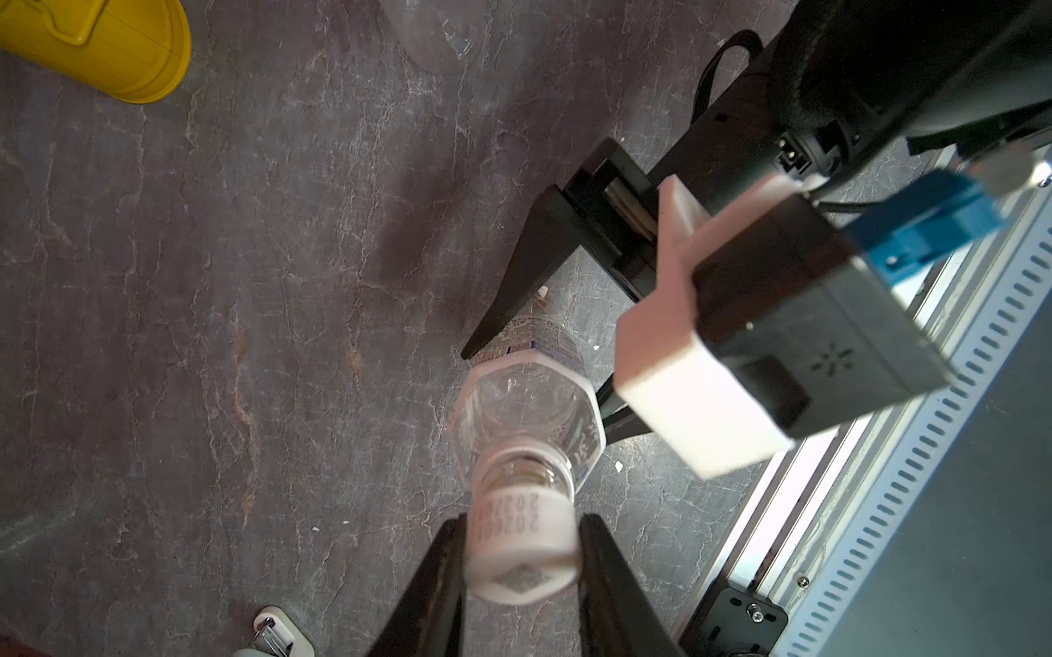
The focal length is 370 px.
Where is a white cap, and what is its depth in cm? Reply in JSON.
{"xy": [524, 539], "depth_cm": 7.7}
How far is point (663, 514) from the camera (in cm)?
33.1
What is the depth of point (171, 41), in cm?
27.0
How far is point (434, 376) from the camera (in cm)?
31.7
